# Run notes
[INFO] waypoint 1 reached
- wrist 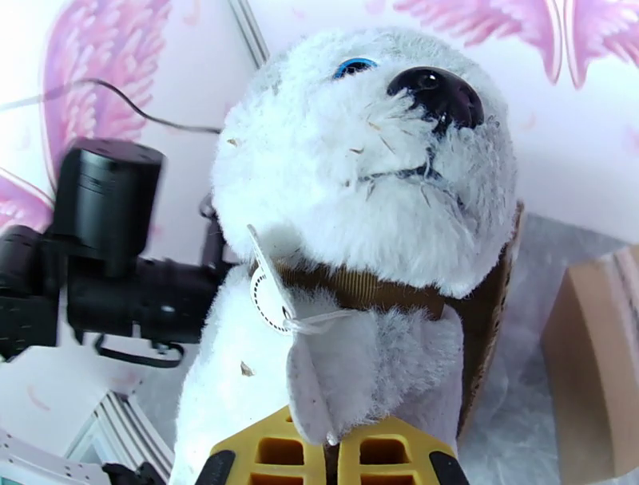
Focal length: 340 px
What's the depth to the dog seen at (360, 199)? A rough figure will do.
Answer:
83 mm
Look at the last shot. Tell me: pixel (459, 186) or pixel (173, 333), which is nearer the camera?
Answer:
pixel (459, 186)
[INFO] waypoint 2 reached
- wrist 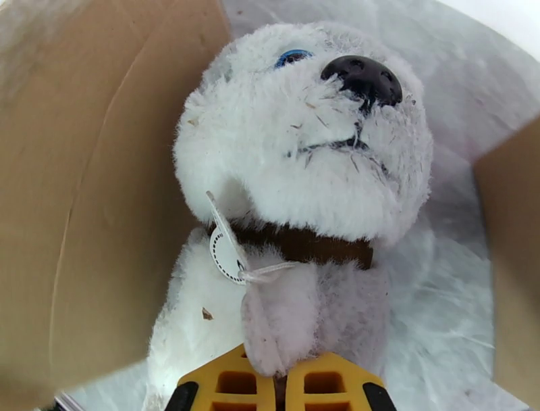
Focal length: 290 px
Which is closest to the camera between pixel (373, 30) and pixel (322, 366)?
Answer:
pixel (322, 366)
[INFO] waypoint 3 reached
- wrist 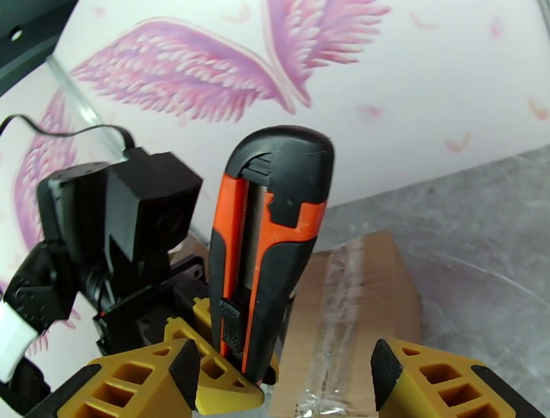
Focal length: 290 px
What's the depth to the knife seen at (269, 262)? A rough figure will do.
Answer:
101 mm
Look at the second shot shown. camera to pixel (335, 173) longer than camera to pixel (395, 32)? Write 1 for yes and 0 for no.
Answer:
0
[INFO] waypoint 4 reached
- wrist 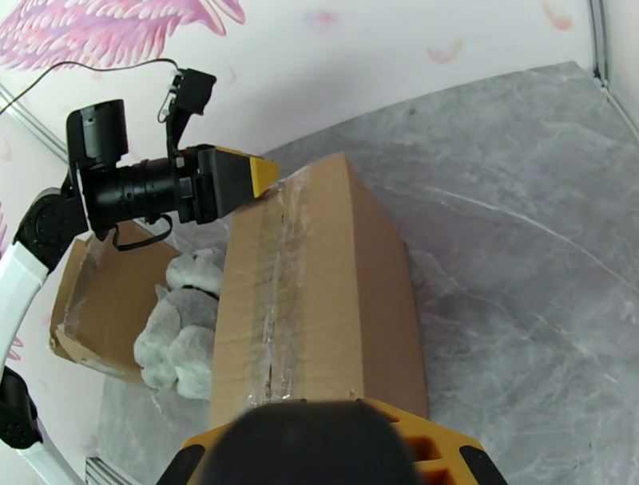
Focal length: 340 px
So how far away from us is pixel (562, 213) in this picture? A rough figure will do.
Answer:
320 mm
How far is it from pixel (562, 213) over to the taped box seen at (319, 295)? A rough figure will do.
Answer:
302 mm
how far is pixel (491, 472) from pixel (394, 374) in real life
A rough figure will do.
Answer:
196 mm
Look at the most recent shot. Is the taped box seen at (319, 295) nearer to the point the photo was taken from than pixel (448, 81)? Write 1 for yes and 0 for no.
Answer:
1
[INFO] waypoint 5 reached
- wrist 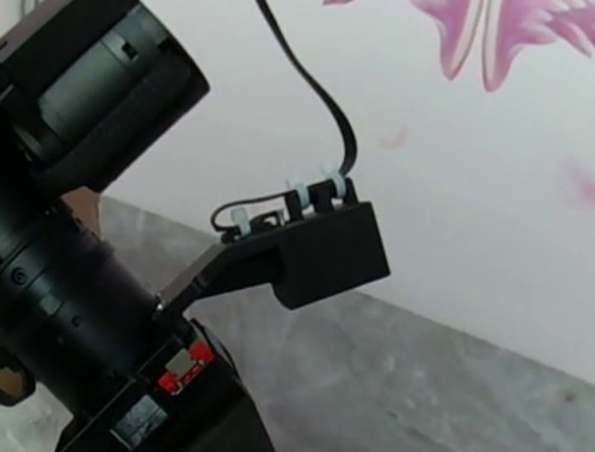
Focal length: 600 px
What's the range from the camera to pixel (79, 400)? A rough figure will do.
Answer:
194 mm
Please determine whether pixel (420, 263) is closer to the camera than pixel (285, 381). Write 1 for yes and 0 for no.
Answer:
0
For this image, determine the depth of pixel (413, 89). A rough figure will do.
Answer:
575 mm
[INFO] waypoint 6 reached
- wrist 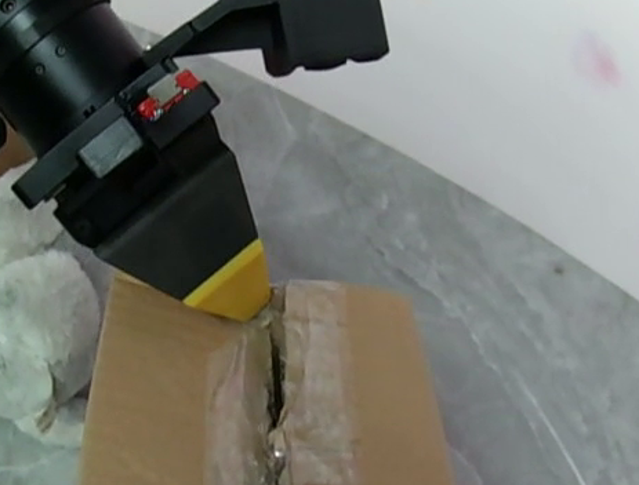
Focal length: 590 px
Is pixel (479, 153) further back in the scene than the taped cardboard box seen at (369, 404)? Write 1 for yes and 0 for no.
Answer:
1
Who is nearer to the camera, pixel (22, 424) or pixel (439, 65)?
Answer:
pixel (22, 424)
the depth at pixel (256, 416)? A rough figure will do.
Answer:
191 mm
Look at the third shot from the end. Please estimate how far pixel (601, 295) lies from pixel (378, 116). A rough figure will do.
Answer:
462 mm
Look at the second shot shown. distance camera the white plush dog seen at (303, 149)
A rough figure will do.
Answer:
82 mm
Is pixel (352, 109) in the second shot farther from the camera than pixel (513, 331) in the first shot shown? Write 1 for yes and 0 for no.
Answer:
0
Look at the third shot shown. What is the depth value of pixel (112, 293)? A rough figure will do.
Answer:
155 mm
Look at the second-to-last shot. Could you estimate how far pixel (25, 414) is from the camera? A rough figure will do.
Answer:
279 mm
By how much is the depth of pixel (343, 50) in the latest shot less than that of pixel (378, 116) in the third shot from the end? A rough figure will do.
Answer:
361 mm
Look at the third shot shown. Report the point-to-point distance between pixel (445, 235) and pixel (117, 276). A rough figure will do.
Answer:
516 mm
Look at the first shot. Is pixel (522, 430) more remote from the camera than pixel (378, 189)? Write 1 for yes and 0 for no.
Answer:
1
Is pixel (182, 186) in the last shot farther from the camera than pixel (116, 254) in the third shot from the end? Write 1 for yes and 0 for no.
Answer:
0
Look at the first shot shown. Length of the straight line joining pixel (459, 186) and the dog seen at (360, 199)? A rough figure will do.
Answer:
27 mm
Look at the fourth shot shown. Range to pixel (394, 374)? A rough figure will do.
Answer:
238 mm
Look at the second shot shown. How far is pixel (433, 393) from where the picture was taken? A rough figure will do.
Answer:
190 mm
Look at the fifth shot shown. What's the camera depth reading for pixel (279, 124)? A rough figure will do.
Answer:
659 mm
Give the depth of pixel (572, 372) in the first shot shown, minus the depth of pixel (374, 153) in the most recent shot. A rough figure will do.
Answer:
-366 mm
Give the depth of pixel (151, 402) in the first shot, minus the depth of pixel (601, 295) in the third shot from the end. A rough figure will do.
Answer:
254 mm
